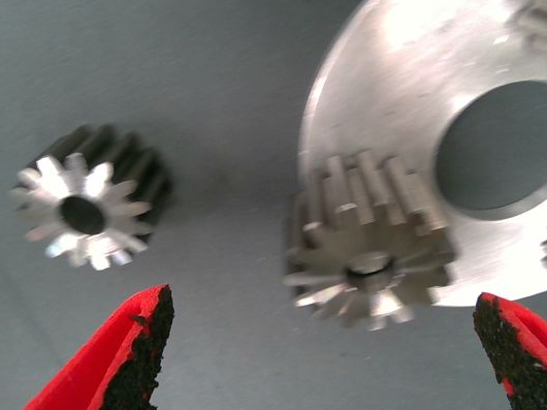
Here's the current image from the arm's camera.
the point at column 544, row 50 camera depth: 4.3 in
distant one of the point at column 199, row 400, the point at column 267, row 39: the point at column 199, row 400
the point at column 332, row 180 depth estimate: 4.7 in
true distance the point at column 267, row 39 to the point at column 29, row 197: 3.3 in
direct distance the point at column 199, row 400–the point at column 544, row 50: 8.5 in
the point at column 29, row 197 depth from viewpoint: 4.8 in
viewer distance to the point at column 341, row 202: 4.3 in
